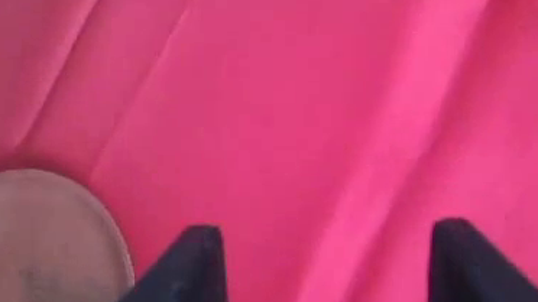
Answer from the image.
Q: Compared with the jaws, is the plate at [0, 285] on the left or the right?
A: left
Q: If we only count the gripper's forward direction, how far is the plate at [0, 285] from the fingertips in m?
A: 0.219
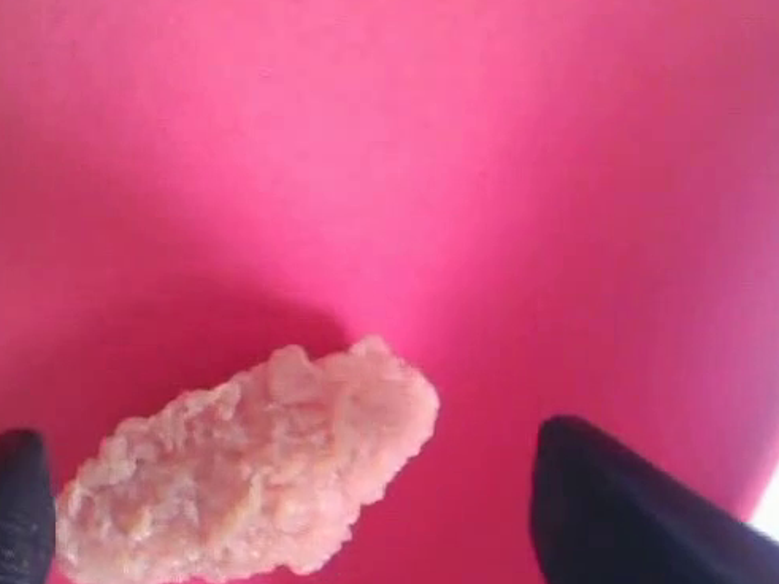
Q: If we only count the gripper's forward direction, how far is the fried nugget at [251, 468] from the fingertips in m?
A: 0.014
